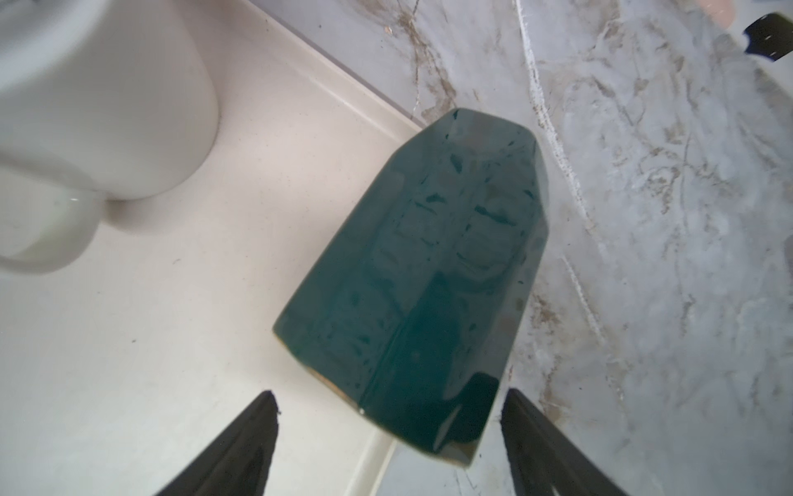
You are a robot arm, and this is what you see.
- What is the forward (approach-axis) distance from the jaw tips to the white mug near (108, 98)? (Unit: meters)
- 0.022 meters
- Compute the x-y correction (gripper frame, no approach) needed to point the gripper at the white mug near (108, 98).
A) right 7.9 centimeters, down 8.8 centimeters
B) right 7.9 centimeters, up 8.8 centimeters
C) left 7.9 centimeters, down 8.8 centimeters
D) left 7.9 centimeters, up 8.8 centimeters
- D
